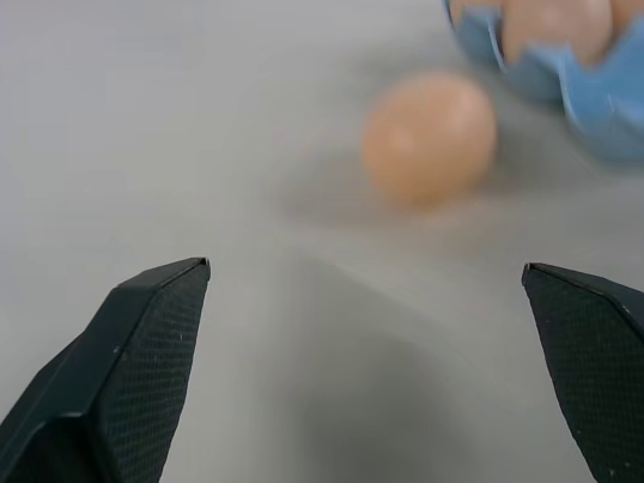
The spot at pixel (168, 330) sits 0.078 meters from the camera.
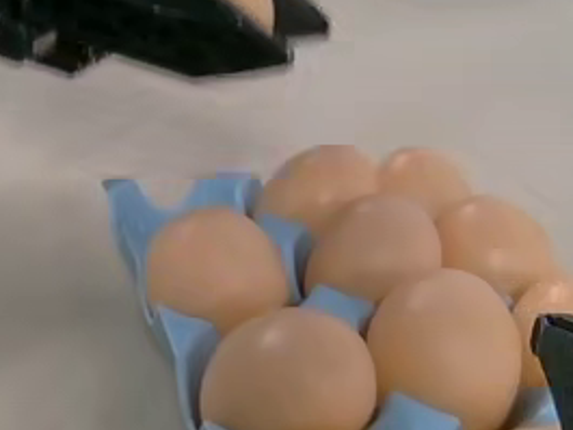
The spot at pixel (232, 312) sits 0.235 meters from the camera.
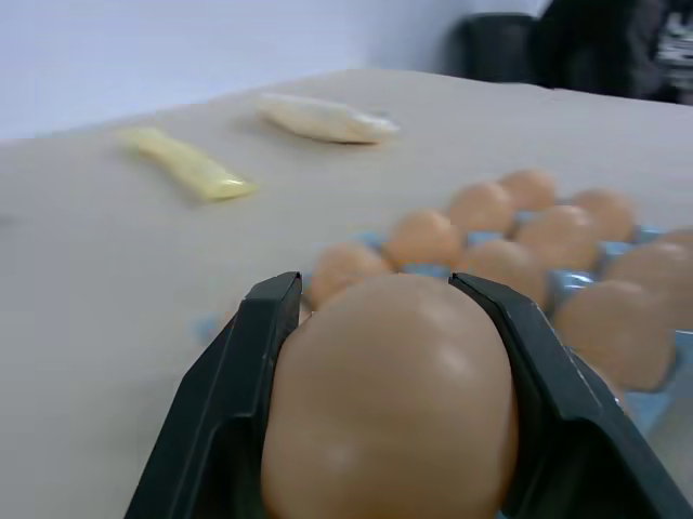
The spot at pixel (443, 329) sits 0.065 meters from the camera.
